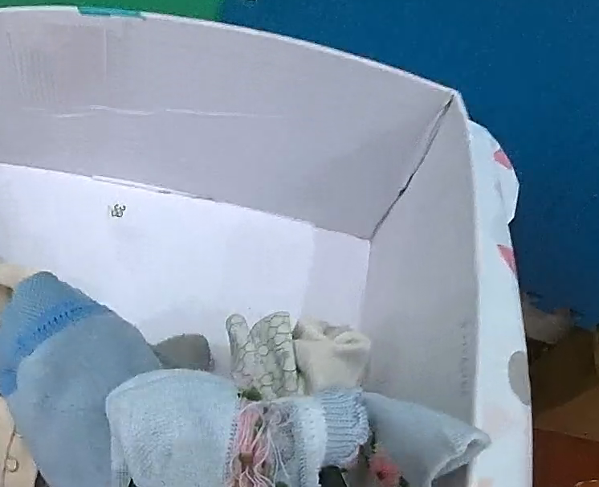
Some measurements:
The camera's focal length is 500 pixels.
Given 40 cm, is pixel (100, 263) nearer the camera than that?
Answer: yes
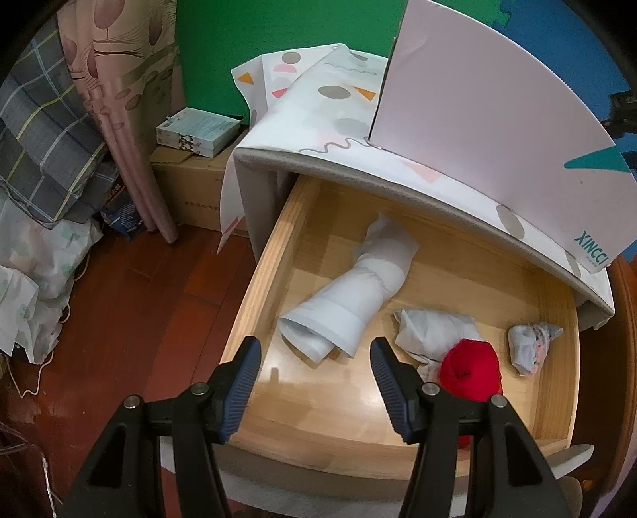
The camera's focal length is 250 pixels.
Given 20 cm, is pixel (240, 113) nearer the camera than that?
Answer: no
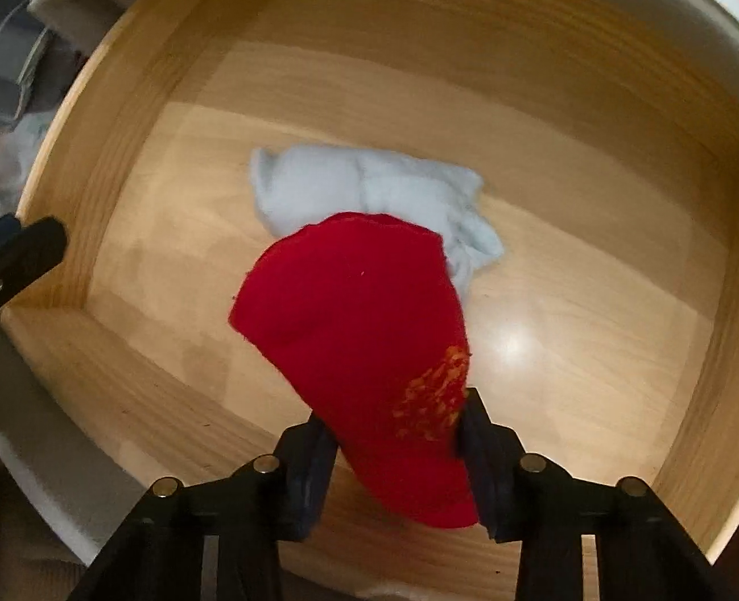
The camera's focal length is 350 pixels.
Given 20 cm, is pixel (191, 289) nearer the camera than that?
Answer: yes
